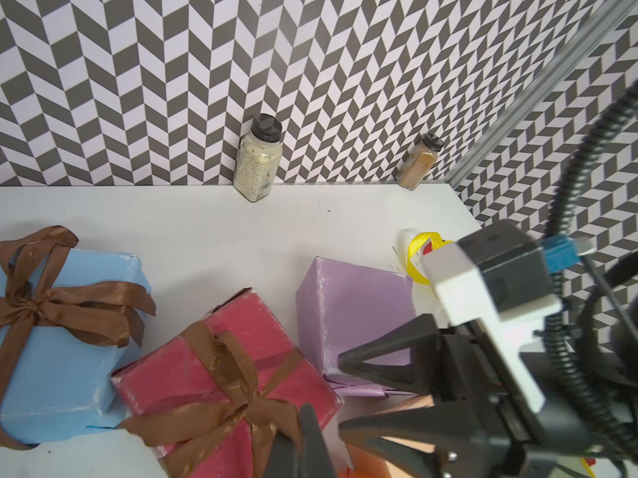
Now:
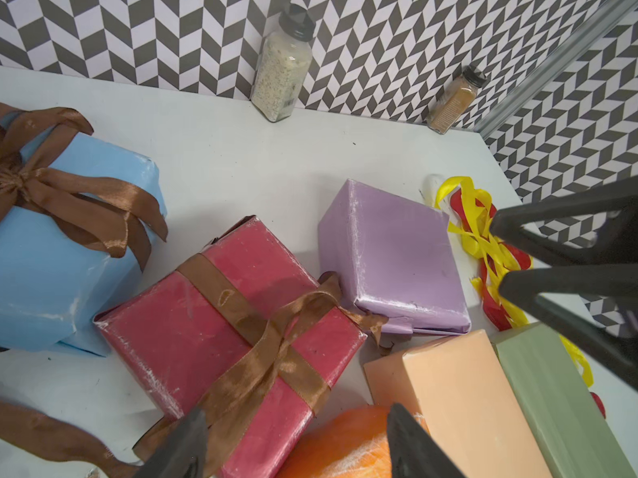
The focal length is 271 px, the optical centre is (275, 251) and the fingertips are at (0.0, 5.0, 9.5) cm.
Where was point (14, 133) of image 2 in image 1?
[21, 267]
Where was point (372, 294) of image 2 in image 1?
[337, 367]
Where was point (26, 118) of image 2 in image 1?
[27, 251]
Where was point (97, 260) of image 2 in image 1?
[108, 353]
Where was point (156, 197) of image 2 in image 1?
[142, 285]
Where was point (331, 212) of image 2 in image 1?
[304, 285]
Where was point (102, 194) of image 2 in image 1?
[100, 297]
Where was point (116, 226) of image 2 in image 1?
[118, 322]
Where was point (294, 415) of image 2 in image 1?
out of view
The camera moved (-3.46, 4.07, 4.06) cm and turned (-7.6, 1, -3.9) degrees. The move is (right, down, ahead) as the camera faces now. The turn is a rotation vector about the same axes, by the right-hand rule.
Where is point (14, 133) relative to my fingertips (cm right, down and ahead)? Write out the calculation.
Match in image 1: (21, 267)
Lens distortion: small, but non-square pixels can throw off triangulation
Depth ~ 17.7 cm
Right of the camera ~ -17.1 cm
Down from the camera ~ -7.2 cm
From the fingertips = (right, down, depth) - fingertips = (-17.1, -7.2, 17.7) - (0.0, 5.0, 9.5) = (-17.1, -12.2, 8.2) cm
Is that point where the fingertips would close? no
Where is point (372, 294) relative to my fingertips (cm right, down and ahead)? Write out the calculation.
Match in image 1: (337, 367)
Lens distortion: small
Without the rotation = (337, 367) rotated by (7.6, -1, 3.9) degrees = (323, 330)
Disparity in x = 323 - 372 = -49 px
Pixels from centre = 323 - 275 = 48 px
Depth = (focal length * move right - pixels from centre * move ahead) / disparity = (271 * (-3.46) - 48 * 4.06) / (-49) = (-937.66 - 194.88) / (-49) = -1132.54 / (-49) = 23.1 cm
Right of the camera ~ 8.3 cm
Down from the camera ~ 3.5 cm
From the fingertips = (right, down, depth) - fingertips = (8.3, 3.5, 23.1) - (0.0, 5.0, 9.5) = (8.3, -1.5, 13.6) cm
Is that point where the fingertips would close? no
